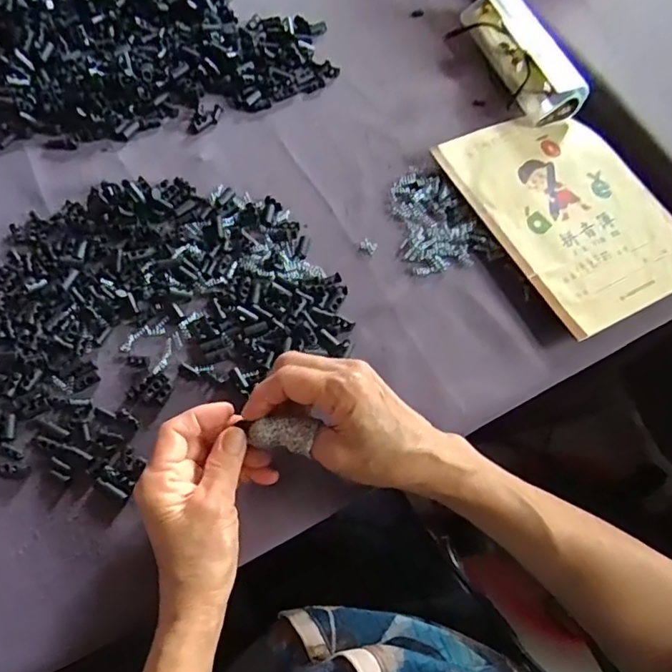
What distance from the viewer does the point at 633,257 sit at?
1.509ft

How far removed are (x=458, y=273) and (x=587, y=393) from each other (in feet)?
1.25

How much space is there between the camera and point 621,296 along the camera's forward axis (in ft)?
1.45

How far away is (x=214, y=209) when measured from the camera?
0.46 m

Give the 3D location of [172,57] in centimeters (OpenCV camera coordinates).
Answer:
(-15.0, -24.6, 51.9)

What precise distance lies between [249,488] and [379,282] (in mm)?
197

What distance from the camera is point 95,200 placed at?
0.44m

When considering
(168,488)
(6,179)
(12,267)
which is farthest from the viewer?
(6,179)

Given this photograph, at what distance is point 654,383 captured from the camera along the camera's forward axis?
0.64 meters

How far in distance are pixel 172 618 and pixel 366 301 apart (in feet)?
0.87

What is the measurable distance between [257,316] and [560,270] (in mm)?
246

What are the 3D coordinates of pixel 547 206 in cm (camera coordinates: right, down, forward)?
(17.7, -10.3, 47.6)

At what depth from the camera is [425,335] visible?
1.384ft

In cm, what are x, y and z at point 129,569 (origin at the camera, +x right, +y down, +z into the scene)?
(-13.6, 15.4, 32.3)

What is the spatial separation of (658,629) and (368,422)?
21.6 cm

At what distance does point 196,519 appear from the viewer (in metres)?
0.28

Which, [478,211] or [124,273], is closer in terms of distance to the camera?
[124,273]

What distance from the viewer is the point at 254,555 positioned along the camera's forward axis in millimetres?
324

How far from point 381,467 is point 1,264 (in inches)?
13.31

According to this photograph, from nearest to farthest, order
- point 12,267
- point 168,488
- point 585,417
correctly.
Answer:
1. point 168,488
2. point 12,267
3. point 585,417

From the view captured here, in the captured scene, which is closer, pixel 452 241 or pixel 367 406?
pixel 367 406

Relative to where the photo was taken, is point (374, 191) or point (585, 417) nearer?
point (374, 191)

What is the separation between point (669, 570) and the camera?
32.1cm
